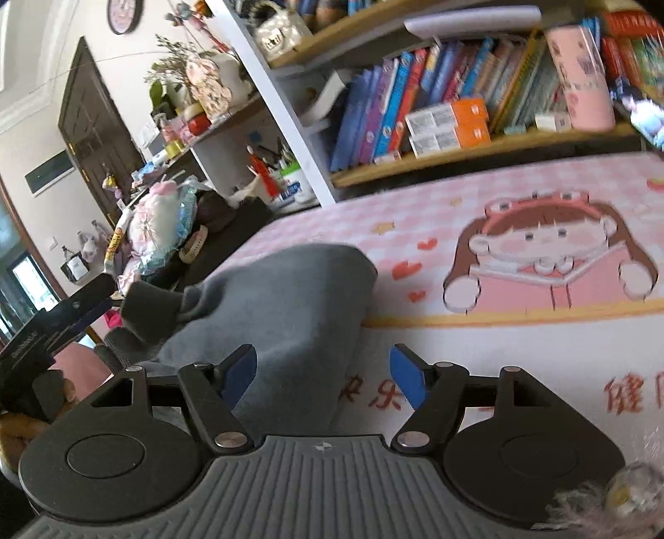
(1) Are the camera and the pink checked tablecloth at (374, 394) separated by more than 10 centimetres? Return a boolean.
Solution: true
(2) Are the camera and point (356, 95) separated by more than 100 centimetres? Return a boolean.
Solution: false
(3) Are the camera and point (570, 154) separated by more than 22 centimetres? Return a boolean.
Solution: true
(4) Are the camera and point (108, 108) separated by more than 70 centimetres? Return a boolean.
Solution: true
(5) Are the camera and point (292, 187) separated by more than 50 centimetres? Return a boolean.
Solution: true
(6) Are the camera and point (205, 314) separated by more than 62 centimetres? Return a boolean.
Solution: false
